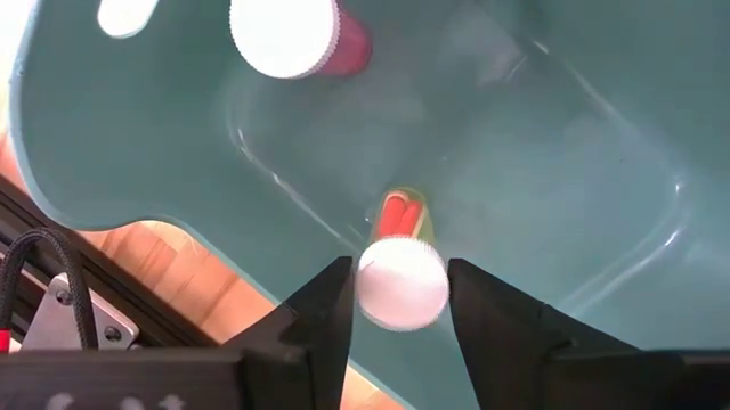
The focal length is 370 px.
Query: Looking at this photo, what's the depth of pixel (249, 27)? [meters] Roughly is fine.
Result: Approx. 0.09 m
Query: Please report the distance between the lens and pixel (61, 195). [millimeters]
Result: Approx. 101 mm
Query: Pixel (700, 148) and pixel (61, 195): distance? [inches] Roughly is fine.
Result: Approx. 8 in
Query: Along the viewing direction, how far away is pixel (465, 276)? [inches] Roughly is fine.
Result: Approx. 4 in
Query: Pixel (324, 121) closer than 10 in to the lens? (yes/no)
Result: Yes
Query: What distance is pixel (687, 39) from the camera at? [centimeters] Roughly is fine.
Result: Approx. 13 cm
